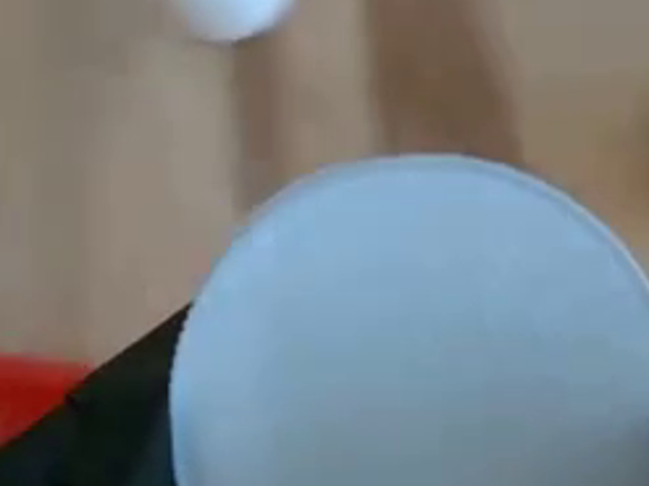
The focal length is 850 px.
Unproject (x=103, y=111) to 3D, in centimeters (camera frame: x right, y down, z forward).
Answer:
(-7.1, -4.2, 27.1)

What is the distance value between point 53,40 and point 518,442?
0.247m

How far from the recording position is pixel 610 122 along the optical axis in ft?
0.797

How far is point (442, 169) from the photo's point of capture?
0.244ft

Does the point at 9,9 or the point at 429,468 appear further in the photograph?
the point at 9,9

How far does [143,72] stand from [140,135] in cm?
2.1

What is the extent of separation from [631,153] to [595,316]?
0.182 meters

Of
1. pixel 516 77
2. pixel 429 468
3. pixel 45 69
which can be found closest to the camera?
pixel 429 468

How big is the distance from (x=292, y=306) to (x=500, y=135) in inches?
7.31

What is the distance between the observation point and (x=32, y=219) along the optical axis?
0.878 feet

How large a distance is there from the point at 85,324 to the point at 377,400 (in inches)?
7.89

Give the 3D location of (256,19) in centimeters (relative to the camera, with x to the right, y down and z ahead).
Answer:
(-2.1, -6.9, 25.9)

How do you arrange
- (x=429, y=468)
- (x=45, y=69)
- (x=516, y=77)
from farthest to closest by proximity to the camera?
(x=45, y=69)
(x=516, y=77)
(x=429, y=468)

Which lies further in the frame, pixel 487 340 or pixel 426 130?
pixel 426 130

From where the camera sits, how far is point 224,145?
0.262 metres

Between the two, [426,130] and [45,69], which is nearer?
[426,130]

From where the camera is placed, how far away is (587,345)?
73 mm

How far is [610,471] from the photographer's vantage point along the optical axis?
72 millimetres

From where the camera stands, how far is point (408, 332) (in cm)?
7.3

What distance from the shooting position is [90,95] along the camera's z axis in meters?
0.273

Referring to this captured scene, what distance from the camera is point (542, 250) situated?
0.241 ft

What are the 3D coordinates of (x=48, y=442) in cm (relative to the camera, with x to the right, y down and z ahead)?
(-2.2, 1.5, 6.8)
